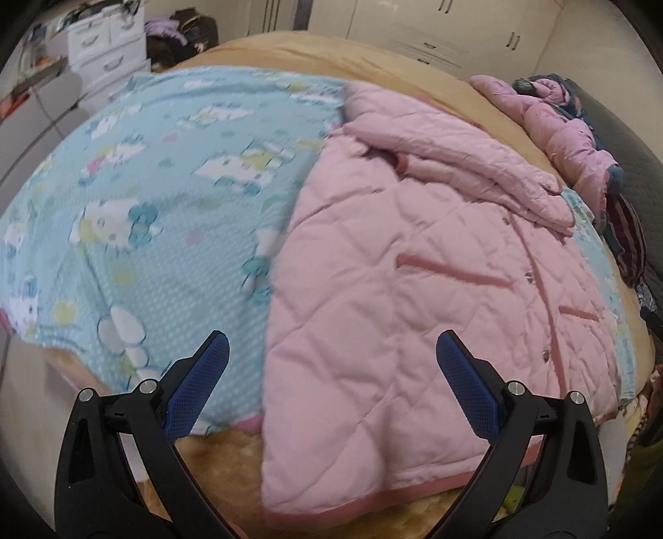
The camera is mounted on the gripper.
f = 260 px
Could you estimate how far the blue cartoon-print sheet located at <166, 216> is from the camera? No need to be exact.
around 20 cm

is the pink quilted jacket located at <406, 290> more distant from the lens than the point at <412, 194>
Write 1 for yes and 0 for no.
0

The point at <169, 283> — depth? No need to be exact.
around 17 cm

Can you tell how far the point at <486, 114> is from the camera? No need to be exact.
around 79 cm

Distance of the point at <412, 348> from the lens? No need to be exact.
around 16 cm

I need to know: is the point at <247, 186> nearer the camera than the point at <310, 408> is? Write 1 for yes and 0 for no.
0

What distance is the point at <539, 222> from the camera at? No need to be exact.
around 33 cm

